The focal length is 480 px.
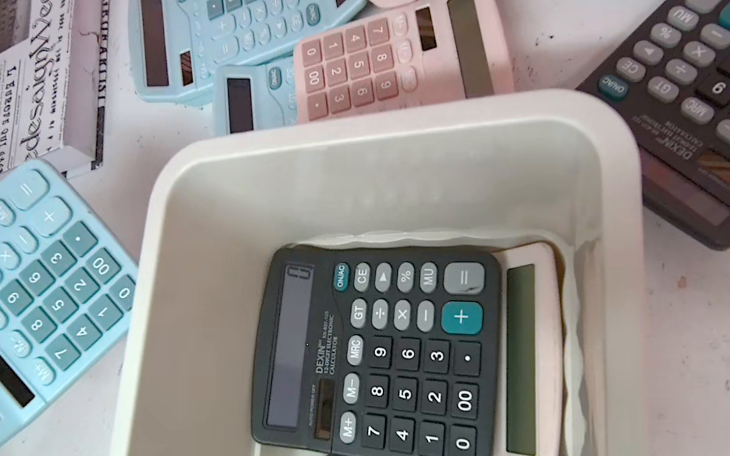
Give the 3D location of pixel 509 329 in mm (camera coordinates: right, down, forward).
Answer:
(82, 55, 269)

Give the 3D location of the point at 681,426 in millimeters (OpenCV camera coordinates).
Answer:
(175, 103, 257)

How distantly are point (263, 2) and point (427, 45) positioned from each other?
0.154 m

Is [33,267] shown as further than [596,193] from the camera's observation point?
Yes

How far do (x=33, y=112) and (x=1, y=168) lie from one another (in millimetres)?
61

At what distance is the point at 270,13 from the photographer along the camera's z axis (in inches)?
16.47

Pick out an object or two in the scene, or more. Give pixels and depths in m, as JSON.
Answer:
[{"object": "light blue calculator", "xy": [16, 289], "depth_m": 0.285}, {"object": "storage box", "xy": [374, 177], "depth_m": 0.241}]

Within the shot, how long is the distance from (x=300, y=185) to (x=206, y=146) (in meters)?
0.049

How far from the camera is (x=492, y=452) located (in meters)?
0.251

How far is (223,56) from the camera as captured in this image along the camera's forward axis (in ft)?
1.367

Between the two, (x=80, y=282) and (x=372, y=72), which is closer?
(x=80, y=282)

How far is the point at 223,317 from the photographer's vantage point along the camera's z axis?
27.1 cm

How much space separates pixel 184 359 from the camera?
242mm

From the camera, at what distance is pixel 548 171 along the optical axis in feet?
0.729

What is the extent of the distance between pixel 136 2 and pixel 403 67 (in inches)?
10.82

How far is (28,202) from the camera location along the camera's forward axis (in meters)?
0.292

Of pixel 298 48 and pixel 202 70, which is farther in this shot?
pixel 202 70

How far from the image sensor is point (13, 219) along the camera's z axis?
0.290 m
